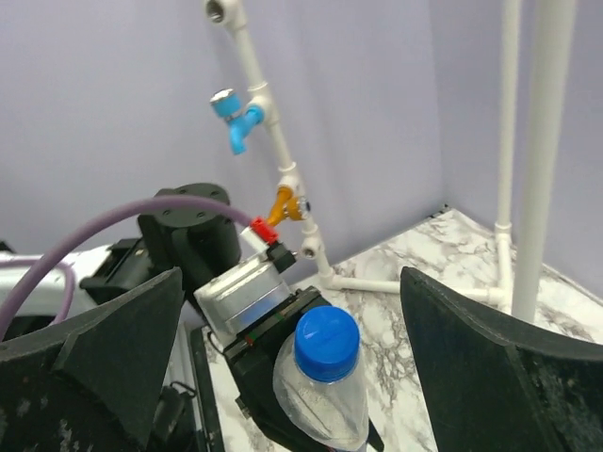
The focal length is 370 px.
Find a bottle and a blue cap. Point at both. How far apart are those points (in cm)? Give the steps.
Bottle: at (318, 385), depth ≈ 18.0 cm
Blue cap: at (327, 333), depth ≈ 16.6 cm
Gap across the image ≈ 3.0 cm
Depth gap = 18.0 - 16.6 = 1.4 cm
Distance = √(gap across the image² + depth gap²) = √(3.0² + 1.4²) = 3.3 cm
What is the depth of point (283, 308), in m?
0.26
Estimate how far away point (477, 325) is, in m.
0.08
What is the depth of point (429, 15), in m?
0.74
